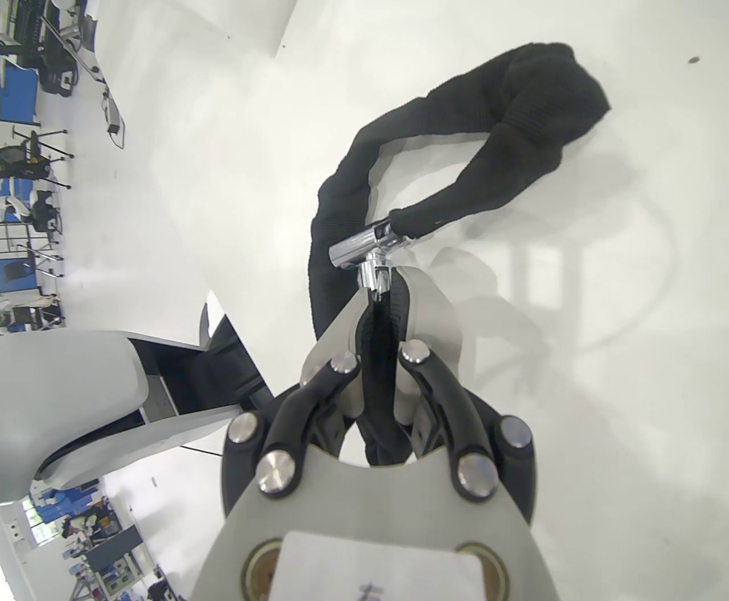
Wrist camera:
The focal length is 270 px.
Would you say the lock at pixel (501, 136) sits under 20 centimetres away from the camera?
Yes
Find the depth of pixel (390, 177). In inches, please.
6.4 inches
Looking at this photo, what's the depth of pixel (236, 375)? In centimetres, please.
76.1 centimetres
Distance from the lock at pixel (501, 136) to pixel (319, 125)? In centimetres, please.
13.1 centimetres
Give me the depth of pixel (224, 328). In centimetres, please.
80.6 centimetres
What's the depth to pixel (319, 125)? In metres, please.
0.183 metres
